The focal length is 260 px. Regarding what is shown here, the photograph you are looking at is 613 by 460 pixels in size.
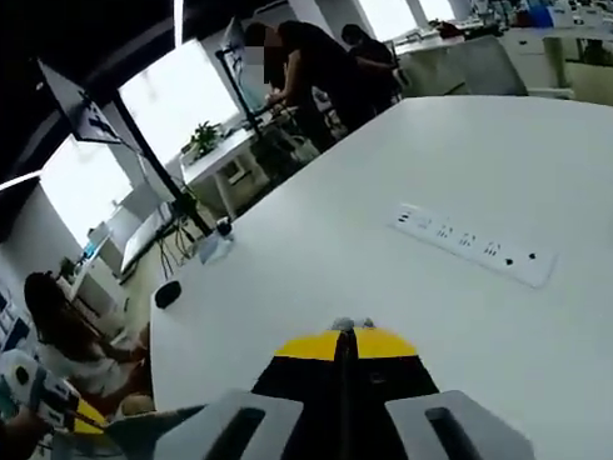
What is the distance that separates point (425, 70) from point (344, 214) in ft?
8.98

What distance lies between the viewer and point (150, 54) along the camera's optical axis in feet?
10.37

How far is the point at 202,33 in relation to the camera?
3524 millimetres

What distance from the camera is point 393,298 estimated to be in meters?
0.33

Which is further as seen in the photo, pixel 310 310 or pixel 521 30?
pixel 521 30

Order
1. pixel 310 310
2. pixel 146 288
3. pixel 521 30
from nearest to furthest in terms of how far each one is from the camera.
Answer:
pixel 310 310 → pixel 521 30 → pixel 146 288

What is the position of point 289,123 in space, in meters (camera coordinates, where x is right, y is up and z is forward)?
(-0.174, 0.991, 2.323)

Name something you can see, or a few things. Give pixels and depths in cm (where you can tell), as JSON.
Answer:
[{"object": "white table", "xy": [574, 345]}, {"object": "power strip", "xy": [468, 248], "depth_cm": 31.4}]

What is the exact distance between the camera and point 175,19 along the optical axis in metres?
2.31

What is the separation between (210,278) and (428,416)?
630 millimetres

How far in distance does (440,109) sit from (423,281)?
66.0 centimetres

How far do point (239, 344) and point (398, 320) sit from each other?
258mm

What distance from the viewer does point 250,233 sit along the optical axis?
0.68 meters

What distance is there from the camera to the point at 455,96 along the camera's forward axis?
72.9 centimetres

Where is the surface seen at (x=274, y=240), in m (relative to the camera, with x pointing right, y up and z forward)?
(-0.072, -0.024, 0.595)

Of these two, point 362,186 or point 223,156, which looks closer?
point 362,186

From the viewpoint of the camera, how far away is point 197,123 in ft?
13.11

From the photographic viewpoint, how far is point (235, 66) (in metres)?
1.68
